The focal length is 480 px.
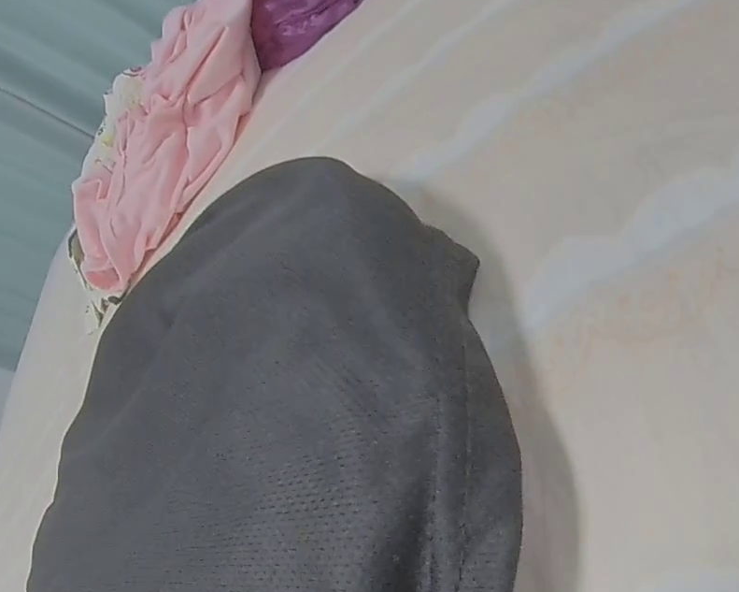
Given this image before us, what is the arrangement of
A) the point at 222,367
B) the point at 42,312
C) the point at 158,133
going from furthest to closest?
the point at 42,312
the point at 158,133
the point at 222,367

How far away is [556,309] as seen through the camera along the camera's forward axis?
10.7 centimetres

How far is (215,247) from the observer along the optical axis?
175mm

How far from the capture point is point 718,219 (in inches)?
3.50

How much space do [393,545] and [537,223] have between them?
8.7 cm

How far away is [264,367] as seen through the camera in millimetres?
121

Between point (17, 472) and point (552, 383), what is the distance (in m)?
0.832

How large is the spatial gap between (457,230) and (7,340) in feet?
9.647

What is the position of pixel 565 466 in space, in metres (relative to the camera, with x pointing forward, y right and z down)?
(0.086, 0.038, 0.032)

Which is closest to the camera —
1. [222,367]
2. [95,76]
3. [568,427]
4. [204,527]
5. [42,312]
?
[568,427]

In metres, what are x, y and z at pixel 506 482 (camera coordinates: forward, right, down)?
(0.086, 0.026, 0.035)

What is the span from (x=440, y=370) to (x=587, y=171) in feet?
0.226

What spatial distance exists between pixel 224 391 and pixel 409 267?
0.060 meters

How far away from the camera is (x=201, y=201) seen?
0.368m

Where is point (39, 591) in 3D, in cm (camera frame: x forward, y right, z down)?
(19.3, -17.6, 13.5)

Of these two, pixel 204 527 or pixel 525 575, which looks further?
pixel 204 527

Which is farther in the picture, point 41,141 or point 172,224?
point 41,141

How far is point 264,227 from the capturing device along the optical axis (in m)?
0.153

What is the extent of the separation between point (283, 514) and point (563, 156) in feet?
0.379

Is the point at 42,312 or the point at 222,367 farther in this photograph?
the point at 42,312

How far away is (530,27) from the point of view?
0.176 metres

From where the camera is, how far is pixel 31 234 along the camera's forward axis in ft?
6.359

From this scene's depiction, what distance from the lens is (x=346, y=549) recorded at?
8.2 cm
